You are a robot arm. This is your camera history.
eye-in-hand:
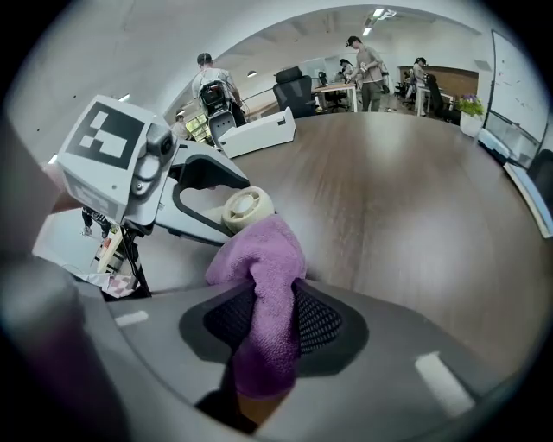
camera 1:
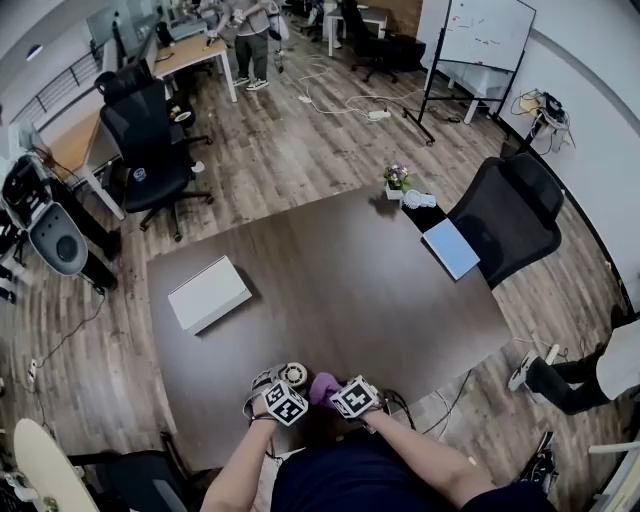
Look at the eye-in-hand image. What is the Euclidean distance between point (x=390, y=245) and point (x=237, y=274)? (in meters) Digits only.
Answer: 0.157
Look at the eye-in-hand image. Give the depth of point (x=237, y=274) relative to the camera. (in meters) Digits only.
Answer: 0.100
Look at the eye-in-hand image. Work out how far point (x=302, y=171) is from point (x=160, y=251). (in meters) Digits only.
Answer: 0.382
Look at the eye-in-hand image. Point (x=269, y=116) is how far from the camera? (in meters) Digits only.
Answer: 0.408
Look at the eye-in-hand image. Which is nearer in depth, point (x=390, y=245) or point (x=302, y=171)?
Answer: point (x=390, y=245)
